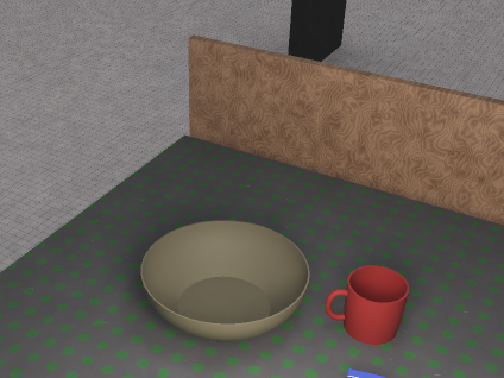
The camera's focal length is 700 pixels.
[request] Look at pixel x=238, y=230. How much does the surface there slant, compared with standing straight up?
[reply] 12°
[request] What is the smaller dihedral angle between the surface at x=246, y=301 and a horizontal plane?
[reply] 0°
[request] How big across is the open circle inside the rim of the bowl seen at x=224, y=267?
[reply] 25.2 cm
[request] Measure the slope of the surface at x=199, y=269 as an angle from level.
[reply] 39°
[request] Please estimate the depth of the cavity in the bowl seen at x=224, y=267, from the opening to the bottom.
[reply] 7.7 cm
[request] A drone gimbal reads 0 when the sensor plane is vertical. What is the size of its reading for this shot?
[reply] 32°
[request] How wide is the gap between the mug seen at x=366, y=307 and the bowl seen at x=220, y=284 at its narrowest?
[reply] 3.2 cm
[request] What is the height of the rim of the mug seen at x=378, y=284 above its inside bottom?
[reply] 8.0 cm
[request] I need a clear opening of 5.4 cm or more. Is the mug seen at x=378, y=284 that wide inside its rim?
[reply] Yep
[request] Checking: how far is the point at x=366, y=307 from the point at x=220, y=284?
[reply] 25.5 cm
